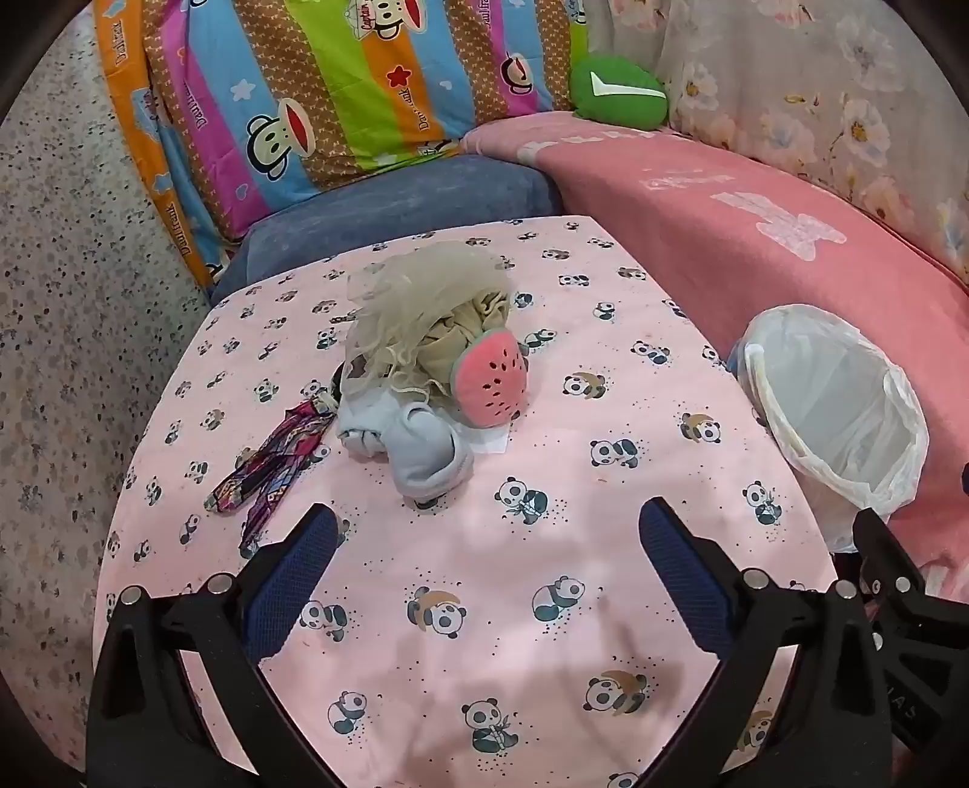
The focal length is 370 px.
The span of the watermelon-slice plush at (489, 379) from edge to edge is 5.4 cm.
